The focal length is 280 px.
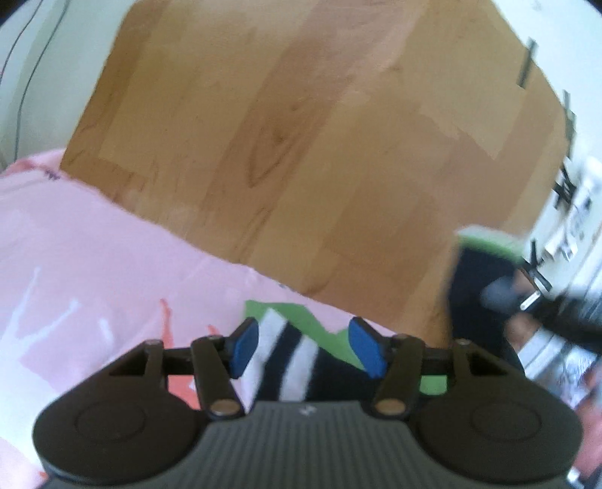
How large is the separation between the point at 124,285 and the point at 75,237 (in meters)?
0.086

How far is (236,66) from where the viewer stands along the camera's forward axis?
27.4cm

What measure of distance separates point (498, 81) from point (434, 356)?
0.457 meters

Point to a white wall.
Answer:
[34,75]

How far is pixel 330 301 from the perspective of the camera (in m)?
0.433

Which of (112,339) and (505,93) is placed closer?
(112,339)

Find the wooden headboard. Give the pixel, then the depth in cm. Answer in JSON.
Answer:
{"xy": [301, 150], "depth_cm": 33.6}

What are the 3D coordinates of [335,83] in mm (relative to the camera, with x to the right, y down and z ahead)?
(35, -219, 298)

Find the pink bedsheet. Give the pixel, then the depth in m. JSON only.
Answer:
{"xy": [98, 263], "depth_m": 0.211}

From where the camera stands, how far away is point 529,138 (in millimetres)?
341

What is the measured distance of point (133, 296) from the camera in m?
0.210

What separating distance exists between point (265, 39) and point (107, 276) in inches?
12.49

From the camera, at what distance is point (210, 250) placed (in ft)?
1.233

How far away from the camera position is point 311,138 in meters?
0.330

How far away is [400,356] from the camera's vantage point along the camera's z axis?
8.3cm

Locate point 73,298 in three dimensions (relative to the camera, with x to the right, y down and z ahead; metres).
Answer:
(-0.186, 0.031, 0.162)

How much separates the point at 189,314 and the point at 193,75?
0.930 ft

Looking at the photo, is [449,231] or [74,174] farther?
[449,231]

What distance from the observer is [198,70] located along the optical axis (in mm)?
270

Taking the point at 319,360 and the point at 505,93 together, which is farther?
the point at 505,93
